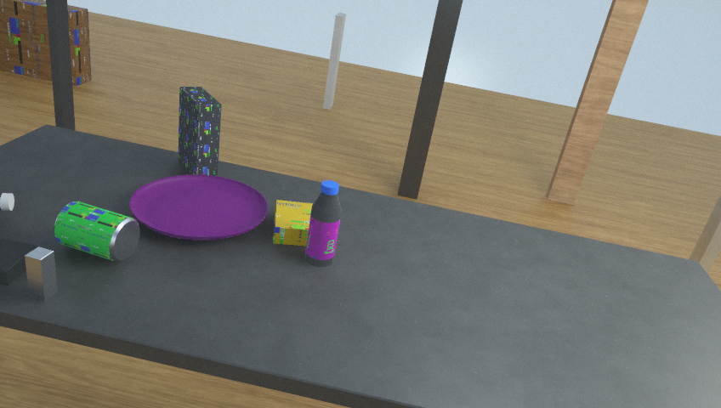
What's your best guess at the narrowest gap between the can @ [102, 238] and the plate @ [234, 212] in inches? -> 1.5
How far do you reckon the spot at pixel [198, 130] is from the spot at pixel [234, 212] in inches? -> 7.6
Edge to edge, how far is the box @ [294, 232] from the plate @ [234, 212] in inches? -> 0.6
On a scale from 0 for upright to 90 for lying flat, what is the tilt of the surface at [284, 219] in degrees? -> 90
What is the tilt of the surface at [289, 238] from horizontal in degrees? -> 90
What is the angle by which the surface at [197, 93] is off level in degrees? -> 0
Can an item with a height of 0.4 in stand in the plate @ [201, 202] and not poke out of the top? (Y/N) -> Y
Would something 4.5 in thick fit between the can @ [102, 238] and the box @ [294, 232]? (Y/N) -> Y
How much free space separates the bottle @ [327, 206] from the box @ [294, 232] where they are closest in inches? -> 0.6
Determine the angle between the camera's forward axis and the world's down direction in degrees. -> 64
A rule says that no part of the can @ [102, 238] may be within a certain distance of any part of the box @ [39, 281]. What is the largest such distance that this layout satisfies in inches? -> 3.2
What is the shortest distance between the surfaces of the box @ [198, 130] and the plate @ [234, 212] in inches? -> 0.3
